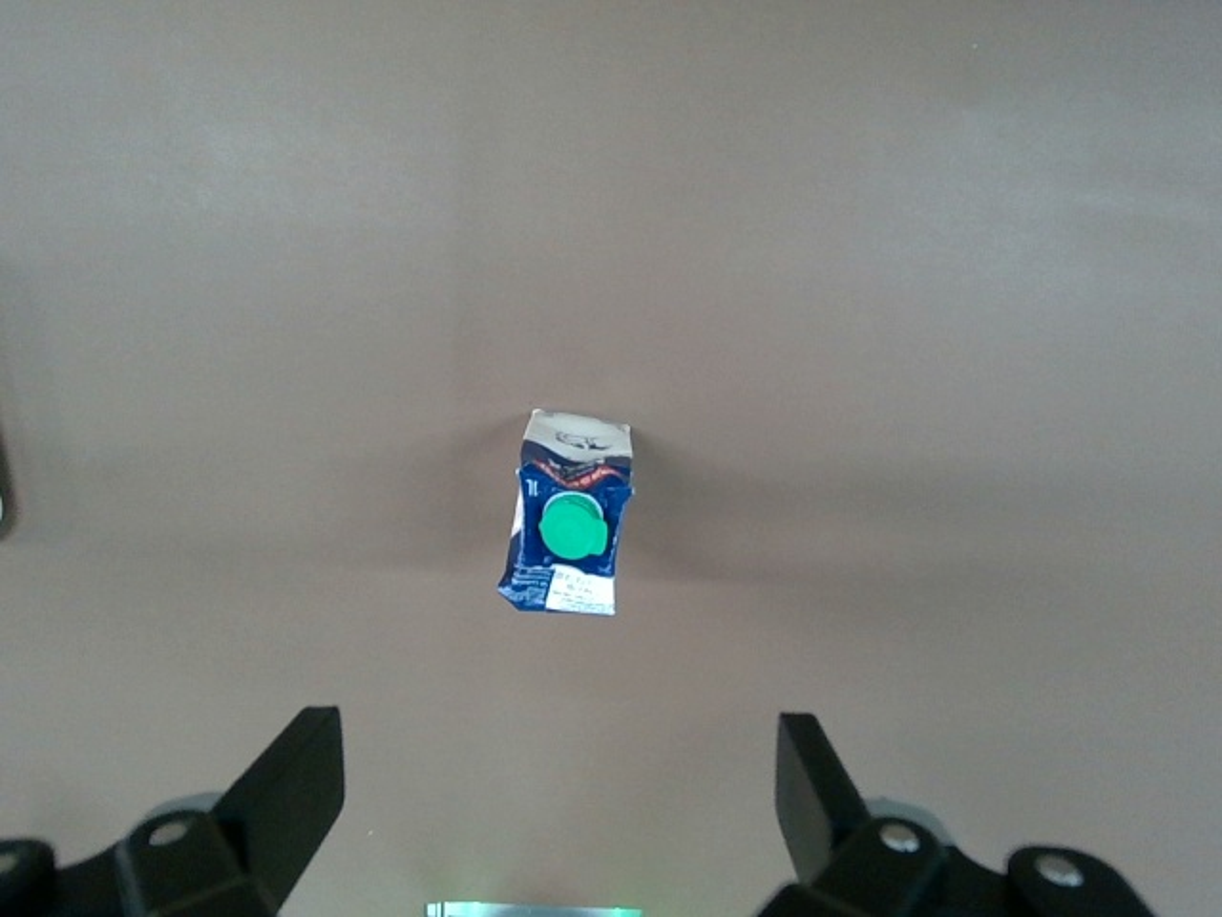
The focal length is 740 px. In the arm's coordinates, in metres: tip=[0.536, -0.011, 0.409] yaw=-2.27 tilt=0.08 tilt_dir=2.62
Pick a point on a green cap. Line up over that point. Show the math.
Green cap: at (569, 526)
Where the gripper would land: (584, 485)
Error right in the picture ~ -0.007 m
Error up in the picture ~ -0.016 m
Picture right, in the arm's axes = (cos(yaw), sin(yaw)) = (cos(-2.27), sin(-2.27)) = (-0.644, -0.765)
Picture up, in the arm's axes = (-sin(yaw), cos(yaw)) = (0.765, -0.644)
Move = error right * picture right + error up * picture up = -0.007 * (-0.644, -0.765) + (-0.016) * (0.765, -0.644) = (-0.008, 0.016) m
New position = tip + move = (0.536, -0.011) + (-0.008, 0.016) = (0.528, 0.005) m
Length of the move = sqrt((-0.008)**2 + 0.016**2) = 0.018 m
Lined up already (within 0.02 m)? 0.018 < 0.02, so yes
